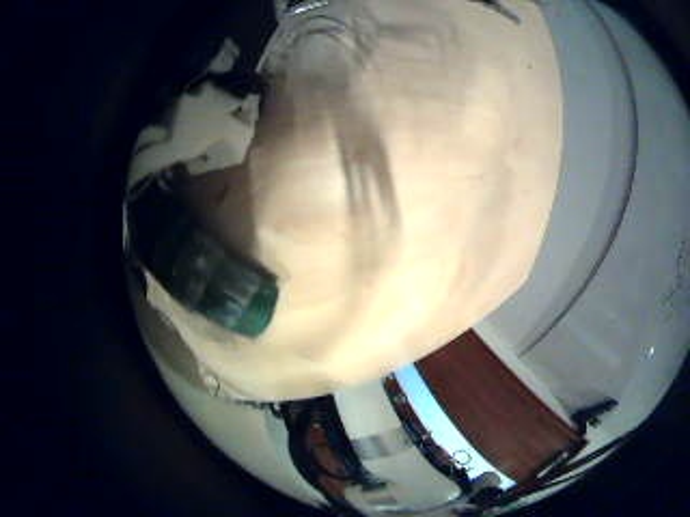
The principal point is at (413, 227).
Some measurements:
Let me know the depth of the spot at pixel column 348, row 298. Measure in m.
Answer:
0.087 m
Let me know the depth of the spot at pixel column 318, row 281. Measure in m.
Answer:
0.074 m
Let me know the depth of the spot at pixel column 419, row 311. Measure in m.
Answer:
0.126 m
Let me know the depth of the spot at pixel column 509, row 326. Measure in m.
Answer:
0.969 m
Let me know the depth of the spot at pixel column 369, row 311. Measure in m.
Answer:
0.100 m
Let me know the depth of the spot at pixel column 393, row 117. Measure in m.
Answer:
0.060 m
